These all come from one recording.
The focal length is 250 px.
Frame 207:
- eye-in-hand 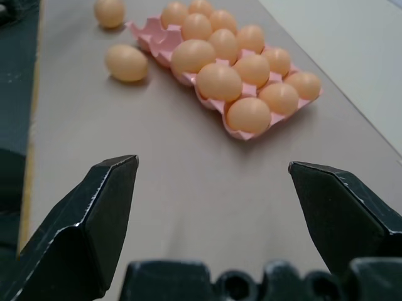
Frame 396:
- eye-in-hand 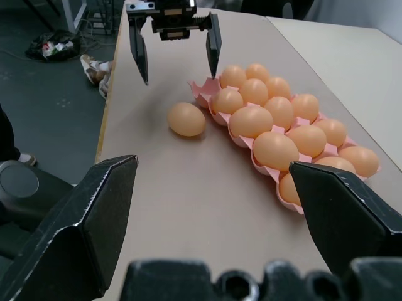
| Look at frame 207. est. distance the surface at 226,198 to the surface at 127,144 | 10.5 cm |
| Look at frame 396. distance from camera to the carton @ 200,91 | 35.5 cm |
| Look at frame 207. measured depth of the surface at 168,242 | 18.5 cm |
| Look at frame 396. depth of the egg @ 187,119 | 28.9 cm |
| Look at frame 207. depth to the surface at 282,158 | 24.8 cm |
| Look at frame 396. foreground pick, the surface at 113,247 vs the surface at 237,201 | the surface at 113,247 |
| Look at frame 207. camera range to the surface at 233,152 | 24.6 cm |
